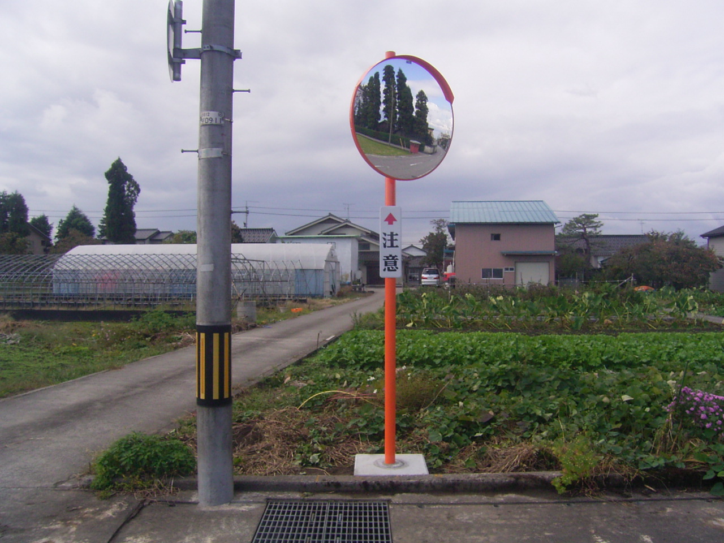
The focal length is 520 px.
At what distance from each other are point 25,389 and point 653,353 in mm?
8970

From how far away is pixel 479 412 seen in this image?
4.95 meters

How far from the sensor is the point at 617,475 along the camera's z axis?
3873 mm

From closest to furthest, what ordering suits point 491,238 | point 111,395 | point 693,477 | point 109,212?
point 693,477
point 111,395
point 491,238
point 109,212

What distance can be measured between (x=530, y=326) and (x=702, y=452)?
9702mm

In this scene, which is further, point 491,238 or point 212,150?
point 491,238

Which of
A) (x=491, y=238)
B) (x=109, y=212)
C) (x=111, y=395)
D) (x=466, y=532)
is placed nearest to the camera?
(x=466, y=532)

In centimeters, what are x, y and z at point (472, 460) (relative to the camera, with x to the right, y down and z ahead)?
(90, 154, 425)

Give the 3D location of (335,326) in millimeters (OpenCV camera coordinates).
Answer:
(-792, 1626, 15414)

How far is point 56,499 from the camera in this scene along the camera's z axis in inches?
149

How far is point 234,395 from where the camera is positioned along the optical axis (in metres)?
6.69

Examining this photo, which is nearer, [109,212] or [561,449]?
[561,449]

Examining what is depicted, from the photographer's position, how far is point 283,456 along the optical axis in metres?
4.49

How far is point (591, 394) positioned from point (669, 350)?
12.4 feet

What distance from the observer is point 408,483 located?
3863mm

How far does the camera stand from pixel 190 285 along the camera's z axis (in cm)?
2298

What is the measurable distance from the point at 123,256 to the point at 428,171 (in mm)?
24264

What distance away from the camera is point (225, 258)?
3.68 meters

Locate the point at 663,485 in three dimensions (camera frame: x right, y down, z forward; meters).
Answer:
(2.26, 1.61, 3.93)

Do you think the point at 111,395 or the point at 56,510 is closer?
the point at 56,510

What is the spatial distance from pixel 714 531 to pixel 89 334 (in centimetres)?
1482

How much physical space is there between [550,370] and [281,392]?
332 centimetres

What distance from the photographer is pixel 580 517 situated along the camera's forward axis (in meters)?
3.46
